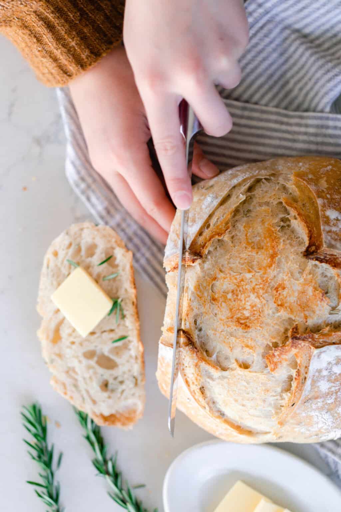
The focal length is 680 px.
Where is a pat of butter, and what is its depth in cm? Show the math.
Position in the image: (82, 301)
Endpoints: (70, 274), (93, 327)
Apparent size = √((93 - 70)² + (327 - 274)²) = 58 px
Actual size ≈ 4.7 cm
Distance = focal length × actual size / apparent size = 680 × 4.7 / 58 = 55.1 cm
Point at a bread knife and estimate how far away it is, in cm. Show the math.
Position in the image: (188, 135)
Endpoints: (173, 435), (188, 105)
Apparent size = √((188 - 173)² + (435 - 105)²) = 330 px
Actual size ≈ 21.7 cm
Distance = focal length × actual size / apparent size = 680 × 21.7 / 330 = 44.7 cm
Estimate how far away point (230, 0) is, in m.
0.417
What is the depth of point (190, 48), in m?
0.413
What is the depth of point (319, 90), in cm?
49.2
